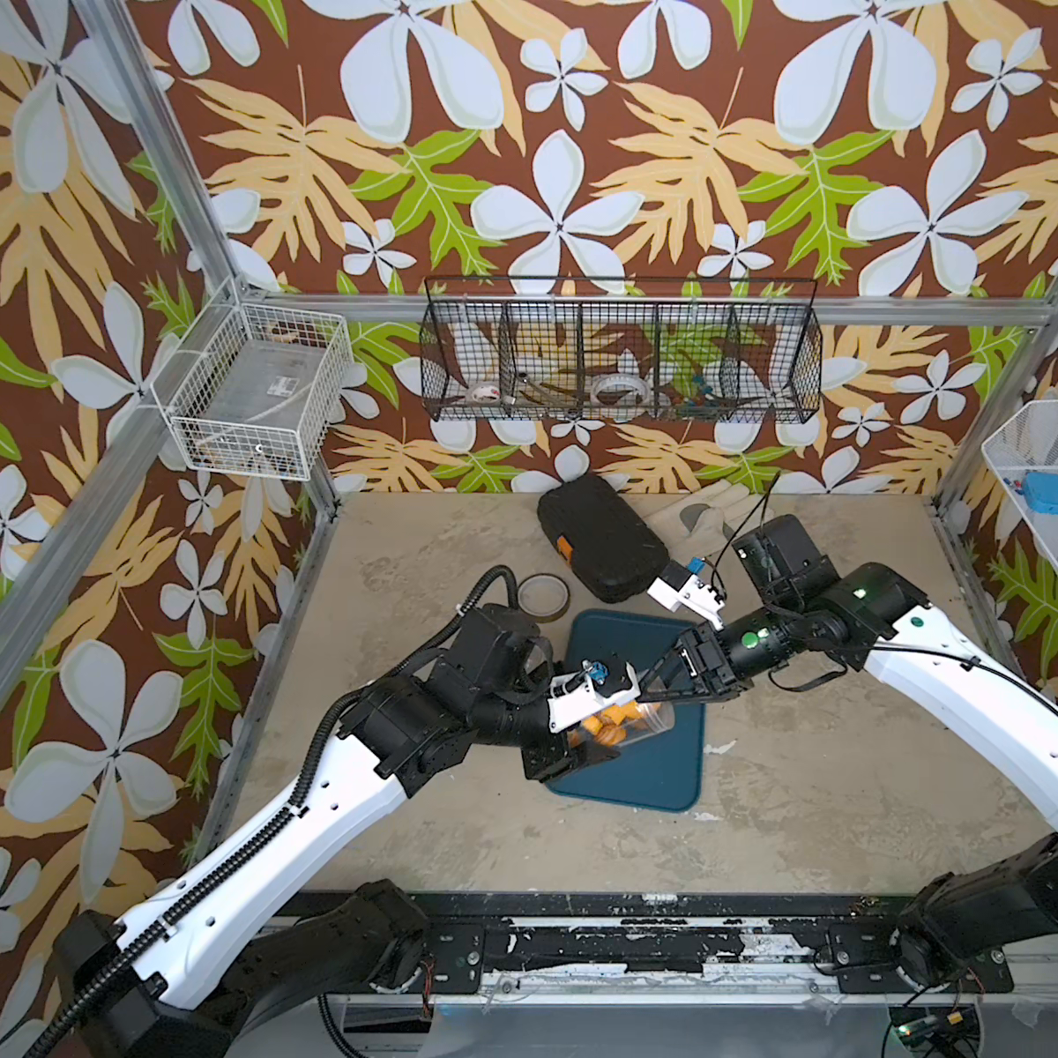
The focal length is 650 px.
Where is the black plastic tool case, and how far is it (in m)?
(594, 529), 1.103 m
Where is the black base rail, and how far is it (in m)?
(458, 943), 0.765 m
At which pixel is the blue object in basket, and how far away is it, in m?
(1043, 492), 0.877 m
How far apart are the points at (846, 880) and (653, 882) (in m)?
0.245
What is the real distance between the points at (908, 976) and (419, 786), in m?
0.611
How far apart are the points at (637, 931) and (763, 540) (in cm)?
52.0
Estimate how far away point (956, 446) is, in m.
1.182
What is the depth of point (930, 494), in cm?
126.7
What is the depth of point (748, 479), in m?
1.246
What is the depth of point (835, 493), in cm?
126.6
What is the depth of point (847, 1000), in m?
0.735
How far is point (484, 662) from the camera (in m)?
0.531
